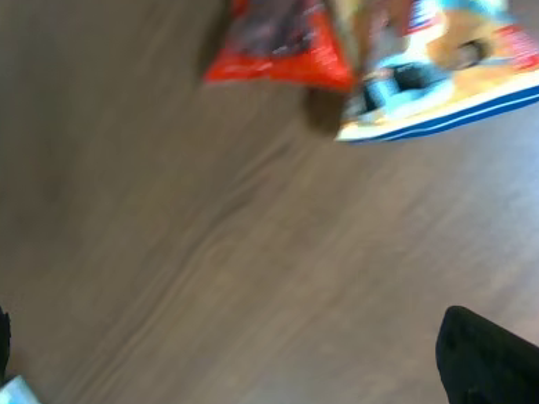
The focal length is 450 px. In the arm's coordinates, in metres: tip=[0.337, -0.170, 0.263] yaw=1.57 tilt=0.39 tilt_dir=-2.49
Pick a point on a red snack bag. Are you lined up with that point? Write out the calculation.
Red snack bag: at (282, 47)
Spot straight below the gripper: (306, 167)
Gap right in the image ≈ -0.014 m
Gap up in the image ≈ 0.087 m
Image right, in the arm's axes = (cos(yaw), sin(yaw)) = (cos(1.57), sin(1.57)) = (0.001, 1.000)
Image up, in the arm's axes = (-sin(yaw), cos(yaw)) = (-1.000, 0.001)
Move = gap right × image right + gap up × image up = -0.014 × (0.001, 1.000) + 0.087 × (-1.000, 0.001) = (-0.087, -0.014) m
Goal = tip + move = (0.337, -0.170) + (-0.087, -0.014) = (0.250, -0.184) m
Distance to move = √((-0.087)² + (-0.014)²) = 0.088 m
Lined up (within 0.02 m)? 0.088 ≥ 0.02, so no
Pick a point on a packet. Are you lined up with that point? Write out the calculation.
Packet: at (454, 67)
Spot straight below the gripper: (306, 167)
Gap right in the image ≈ 0.091 m
Gap up in the image ≈ 0.072 m
Image right, in the arm's axes = (cos(yaw), sin(yaw)) = (cos(1.57), sin(1.57)) = (0.001, 1.000)
Image up, in the arm's axes = (-sin(yaw), cos(yaw)) = (-1.000, 0.001)
Move = gap right × image right + gap up × image up = 0.091 × (0.001, 1.000) + 0.072 × (-1.000, 0.001) = (-0.072, 0.091) m
Goal = tip + move = (0.337, -0.170) + (-0.072, 0.091) = (0.265, -0.079) m
Distance to move = √((-0.072)² + 0.091²) = 0.116 m
Lined up (within 0.02 m)? 0.116 ≥ 0.02, so no
